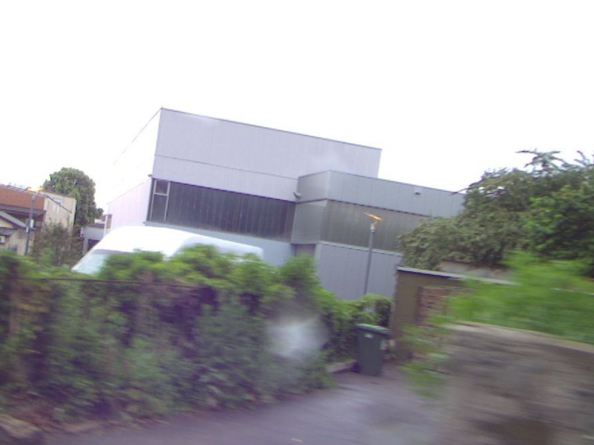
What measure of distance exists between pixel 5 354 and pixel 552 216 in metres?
20.9

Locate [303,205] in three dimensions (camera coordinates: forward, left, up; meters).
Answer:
(48.90, -0.29, 1.15)

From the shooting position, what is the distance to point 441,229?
26.9 meters

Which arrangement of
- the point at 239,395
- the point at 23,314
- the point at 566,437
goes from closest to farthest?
the point at 566,437
the point at 23,314
the point at 239,395

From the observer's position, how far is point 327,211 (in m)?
44.9

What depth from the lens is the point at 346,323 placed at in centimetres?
1432

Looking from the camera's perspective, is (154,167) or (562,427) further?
(154,167)

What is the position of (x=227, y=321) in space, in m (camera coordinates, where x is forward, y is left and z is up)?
(8.12, 0.86, -1.19)

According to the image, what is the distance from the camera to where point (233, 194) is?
48.1 m

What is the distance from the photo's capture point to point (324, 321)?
41.7ft

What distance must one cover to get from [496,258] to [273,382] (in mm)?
19562

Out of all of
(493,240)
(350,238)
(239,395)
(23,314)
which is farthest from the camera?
(350,238)

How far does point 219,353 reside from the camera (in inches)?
319

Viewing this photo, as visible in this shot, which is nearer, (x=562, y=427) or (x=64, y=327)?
(x=562, y=427)

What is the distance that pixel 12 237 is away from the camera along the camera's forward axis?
5716 centimetres

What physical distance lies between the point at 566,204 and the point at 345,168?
29343 mm

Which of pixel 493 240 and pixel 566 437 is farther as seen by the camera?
pixel 493 240

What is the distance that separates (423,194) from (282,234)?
32.7ft

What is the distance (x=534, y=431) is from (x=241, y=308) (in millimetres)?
5960

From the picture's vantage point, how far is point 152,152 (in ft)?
155

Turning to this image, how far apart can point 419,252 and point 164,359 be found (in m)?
23.2

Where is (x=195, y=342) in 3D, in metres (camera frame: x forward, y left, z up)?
(7.58, 1.18, -1.35)

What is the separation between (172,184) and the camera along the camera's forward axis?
46539mm
